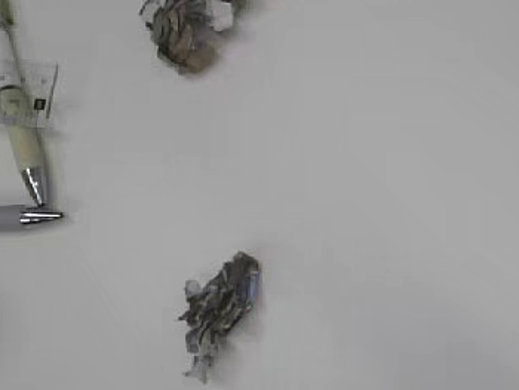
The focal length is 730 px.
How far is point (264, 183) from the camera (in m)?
0.318
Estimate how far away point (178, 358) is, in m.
0.312
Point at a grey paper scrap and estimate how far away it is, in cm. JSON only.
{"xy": [218, 306], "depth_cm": 29.8}
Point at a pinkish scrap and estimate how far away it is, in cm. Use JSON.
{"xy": [190, 14], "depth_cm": 31.4}
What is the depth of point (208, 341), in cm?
29.4
